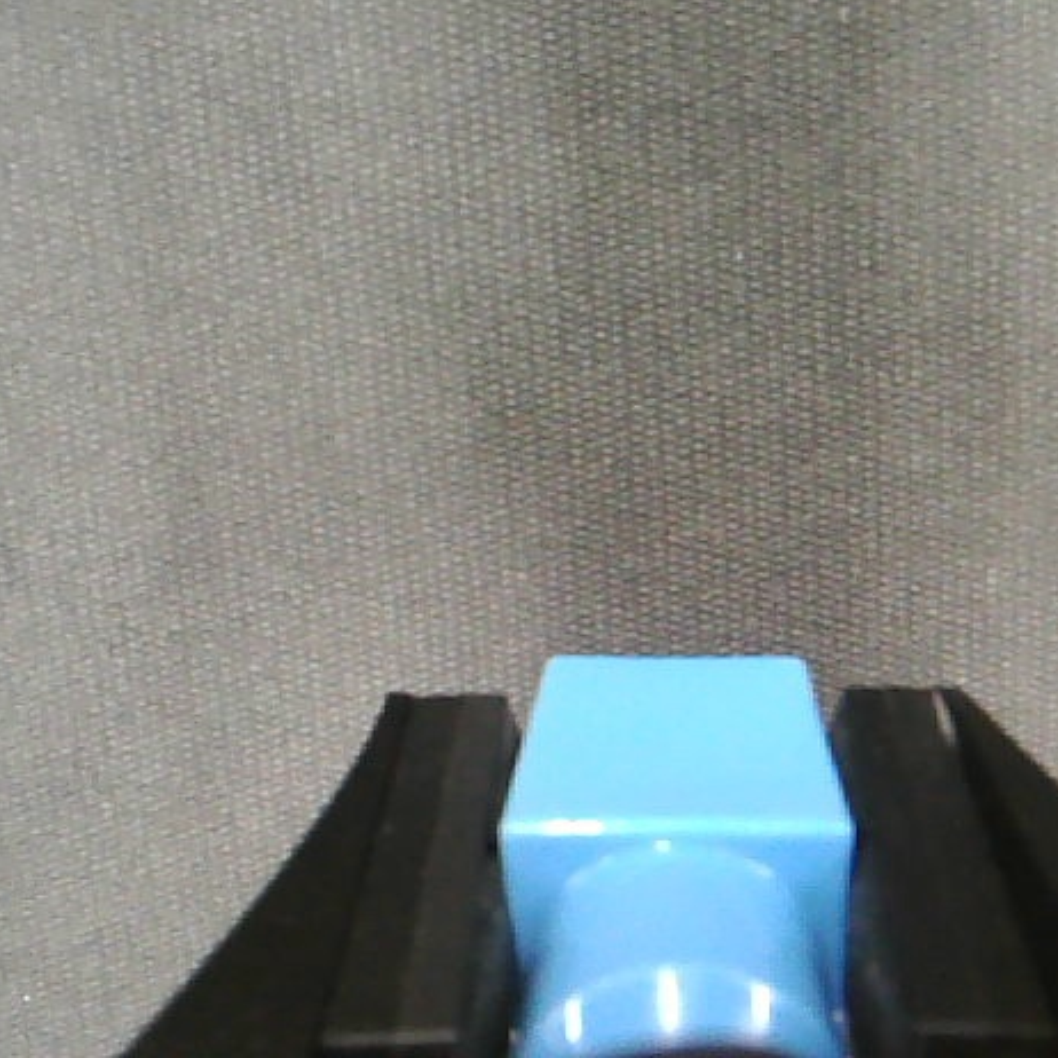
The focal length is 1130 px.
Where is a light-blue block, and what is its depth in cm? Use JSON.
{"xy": [678, 830], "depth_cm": 8.7}
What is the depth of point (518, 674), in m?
0.190
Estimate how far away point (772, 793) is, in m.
0.091
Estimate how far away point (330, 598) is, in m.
0.189
